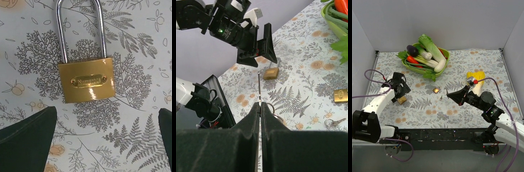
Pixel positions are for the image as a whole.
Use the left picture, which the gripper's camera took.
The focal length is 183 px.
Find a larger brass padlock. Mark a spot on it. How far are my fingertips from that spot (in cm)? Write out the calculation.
Where the fingertips would meet: at (106, 112), depth ≈ 14.9 cm
Larger brass padlock: at (86, 81), depth ≈ 19.2 cm
Ahead = object depth - fingertip depth = 19.2 - 14.9 = 4.3 cm
Right of the fingertips ≈ -2.1 cm
Down from the fingertips ≈ -2.7 cm
Total distance = sqrt(ahead^2 + right^2 + down^2) = sqrt(4.3^2 + (-2.1)^2 + (-2.7)^2) = 5.5 cm
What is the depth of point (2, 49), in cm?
18.5
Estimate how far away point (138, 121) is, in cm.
23.8
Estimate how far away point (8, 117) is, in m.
0.215
